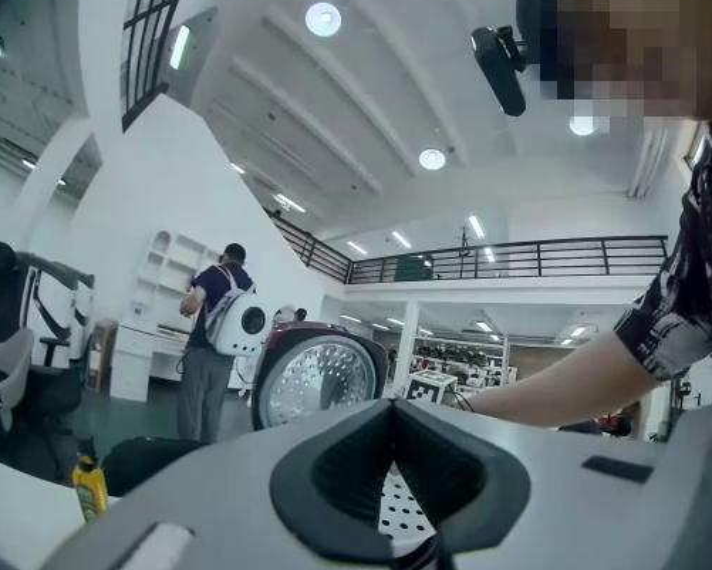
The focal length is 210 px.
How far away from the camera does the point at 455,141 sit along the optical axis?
14.107 feet

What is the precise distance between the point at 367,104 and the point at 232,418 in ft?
20.496

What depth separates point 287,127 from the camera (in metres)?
4.981

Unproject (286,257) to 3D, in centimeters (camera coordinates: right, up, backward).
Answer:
(-116.8, 45.3, -356.4)

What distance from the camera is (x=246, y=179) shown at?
6.746 metres

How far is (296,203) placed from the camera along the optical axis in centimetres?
772.3

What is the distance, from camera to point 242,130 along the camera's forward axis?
5.109 meters

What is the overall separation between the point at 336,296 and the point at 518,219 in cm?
514.6

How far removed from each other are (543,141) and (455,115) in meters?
2.097

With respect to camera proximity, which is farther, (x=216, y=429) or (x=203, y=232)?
(x=203, y=232)

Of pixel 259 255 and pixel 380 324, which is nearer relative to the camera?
pixel 259 255

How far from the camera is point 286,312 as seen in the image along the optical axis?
3.349 metres

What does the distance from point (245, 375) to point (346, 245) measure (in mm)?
7034

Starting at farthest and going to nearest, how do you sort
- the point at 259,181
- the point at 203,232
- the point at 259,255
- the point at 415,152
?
the point at 259,181 > the point at 415,152 > the point at 259,255 > the point at 203,232

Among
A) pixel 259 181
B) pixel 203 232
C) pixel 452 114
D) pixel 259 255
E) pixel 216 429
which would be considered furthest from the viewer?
pixel 259 181

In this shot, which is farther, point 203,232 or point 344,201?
point 344,201

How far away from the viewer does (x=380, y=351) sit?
0.428m

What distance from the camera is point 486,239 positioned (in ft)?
18.964

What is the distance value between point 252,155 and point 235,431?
7187 millimetres

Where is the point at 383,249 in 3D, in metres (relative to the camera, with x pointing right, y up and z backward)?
(1.118, 1.507, -8.904)

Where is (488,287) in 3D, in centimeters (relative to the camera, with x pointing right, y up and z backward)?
(252.3, -3.9, -363.7)

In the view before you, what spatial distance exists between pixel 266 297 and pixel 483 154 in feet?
19.334

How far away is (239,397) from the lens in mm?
2782
